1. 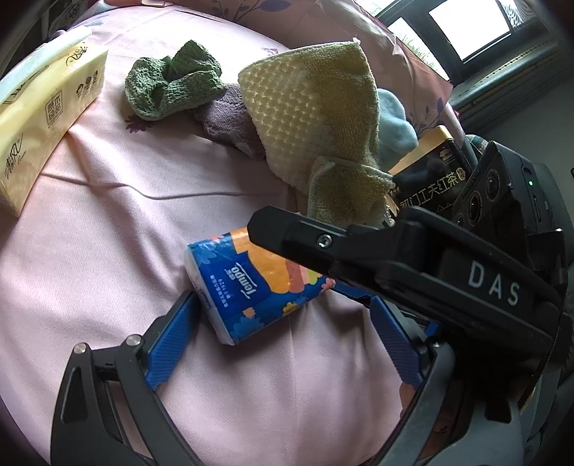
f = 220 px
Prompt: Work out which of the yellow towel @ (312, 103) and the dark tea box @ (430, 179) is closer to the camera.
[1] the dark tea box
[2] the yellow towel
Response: 2

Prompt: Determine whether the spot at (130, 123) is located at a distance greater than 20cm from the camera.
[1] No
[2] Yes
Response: 1

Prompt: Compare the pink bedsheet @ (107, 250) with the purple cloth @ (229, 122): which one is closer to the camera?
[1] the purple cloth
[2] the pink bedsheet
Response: 2

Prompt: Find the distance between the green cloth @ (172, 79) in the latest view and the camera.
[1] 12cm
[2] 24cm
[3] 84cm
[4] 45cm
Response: 1

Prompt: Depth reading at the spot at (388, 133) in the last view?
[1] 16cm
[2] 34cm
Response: 1

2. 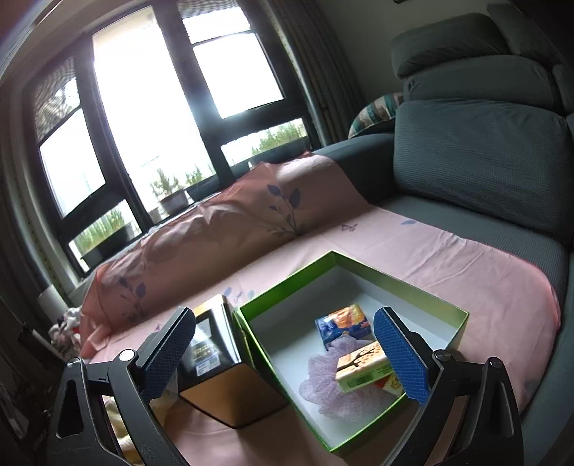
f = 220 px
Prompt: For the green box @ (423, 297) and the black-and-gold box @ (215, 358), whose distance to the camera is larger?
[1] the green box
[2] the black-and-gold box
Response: 1

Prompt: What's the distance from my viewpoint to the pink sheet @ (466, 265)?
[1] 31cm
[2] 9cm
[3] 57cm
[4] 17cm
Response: 1

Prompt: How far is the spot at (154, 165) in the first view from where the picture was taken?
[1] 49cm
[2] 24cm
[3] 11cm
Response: 3

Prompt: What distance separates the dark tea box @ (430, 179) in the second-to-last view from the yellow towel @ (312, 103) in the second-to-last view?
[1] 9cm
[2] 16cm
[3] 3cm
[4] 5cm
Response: 2

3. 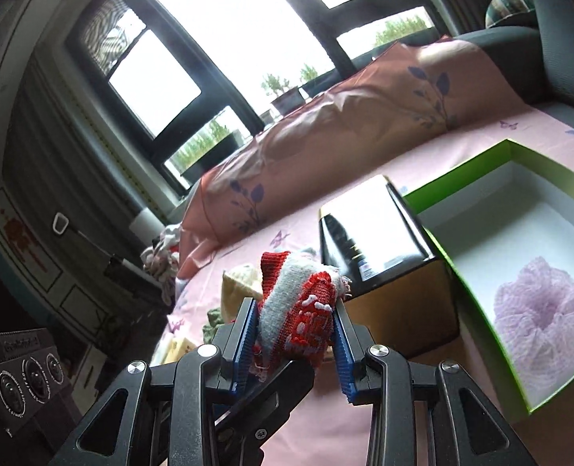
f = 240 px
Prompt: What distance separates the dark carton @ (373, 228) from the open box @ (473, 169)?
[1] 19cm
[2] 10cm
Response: 1

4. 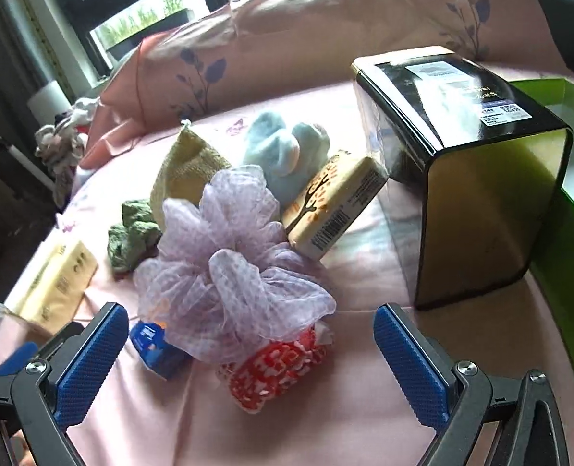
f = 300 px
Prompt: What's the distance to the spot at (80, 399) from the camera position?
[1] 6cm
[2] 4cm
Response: 1

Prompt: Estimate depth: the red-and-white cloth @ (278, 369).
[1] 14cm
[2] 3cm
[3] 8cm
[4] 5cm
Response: 1

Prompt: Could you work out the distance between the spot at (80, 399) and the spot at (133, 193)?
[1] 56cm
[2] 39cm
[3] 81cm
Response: 2

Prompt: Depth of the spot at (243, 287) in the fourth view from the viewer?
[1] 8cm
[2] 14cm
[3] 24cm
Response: 2

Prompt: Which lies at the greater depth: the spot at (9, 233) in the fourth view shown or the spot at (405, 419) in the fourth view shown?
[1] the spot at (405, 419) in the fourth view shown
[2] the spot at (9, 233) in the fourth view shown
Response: 2

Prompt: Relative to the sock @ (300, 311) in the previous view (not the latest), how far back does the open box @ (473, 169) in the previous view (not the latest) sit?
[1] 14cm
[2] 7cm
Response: 1

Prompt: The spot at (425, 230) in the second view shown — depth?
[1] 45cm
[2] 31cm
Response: 1

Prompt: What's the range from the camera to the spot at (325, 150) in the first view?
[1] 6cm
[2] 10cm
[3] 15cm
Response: 3

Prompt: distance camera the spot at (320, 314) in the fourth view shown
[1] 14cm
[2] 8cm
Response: 1

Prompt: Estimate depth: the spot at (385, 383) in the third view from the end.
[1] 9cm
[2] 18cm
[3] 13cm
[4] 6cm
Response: 2

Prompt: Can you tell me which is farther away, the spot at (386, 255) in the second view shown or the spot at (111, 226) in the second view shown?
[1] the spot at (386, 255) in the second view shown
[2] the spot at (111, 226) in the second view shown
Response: 2

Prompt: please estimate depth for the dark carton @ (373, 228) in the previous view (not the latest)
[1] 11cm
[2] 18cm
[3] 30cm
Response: 2

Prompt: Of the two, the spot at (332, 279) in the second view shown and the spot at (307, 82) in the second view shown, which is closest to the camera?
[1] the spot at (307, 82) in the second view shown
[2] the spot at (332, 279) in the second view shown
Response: 2

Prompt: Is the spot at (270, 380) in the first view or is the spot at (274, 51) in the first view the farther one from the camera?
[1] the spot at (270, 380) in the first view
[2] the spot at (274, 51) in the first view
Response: 2

